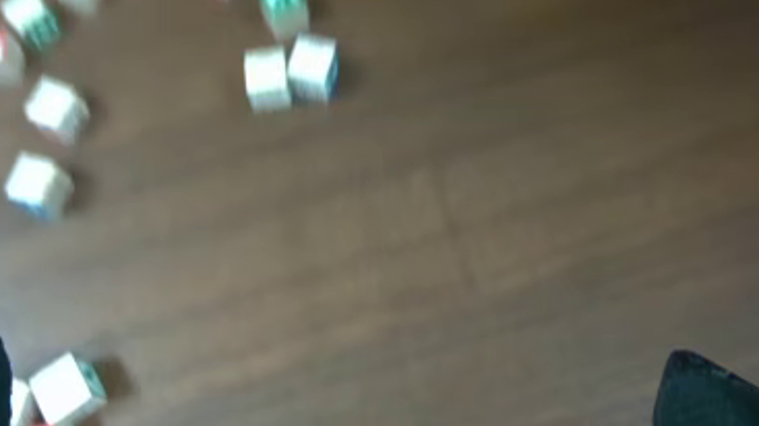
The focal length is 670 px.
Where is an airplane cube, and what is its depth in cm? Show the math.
Position in the image: (56, 106)
Opposite edges: (31, 93), (84, 125)
Size in the image = √((84 - 31)² + (125 - 93)²) = 62 px
Real size ≈ 4.5 cm
Distance = focal length × real size / size in the image = 670 × 4.5 / 62 = 48.6 cm
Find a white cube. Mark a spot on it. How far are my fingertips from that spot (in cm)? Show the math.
Where the fingertips would meet: at (331, 382), depth ≈ 9.5 cm
White cube: at (65, 383), depth ≈ 40.8 cm
Forward = object depth - fingertip depth = 40.8 - 9.5 = 31.3 cm
Right of the fingertips ≈ -16.4 cm
Down from the fingertips ≈ 11.6 cm
Total distance = √(forward² + right² + down²) = √(31.3² + (-16.4)² + 11.6²) = 37.2 cm
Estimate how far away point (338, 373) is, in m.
0.424
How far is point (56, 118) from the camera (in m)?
0.495
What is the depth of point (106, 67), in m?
0.544
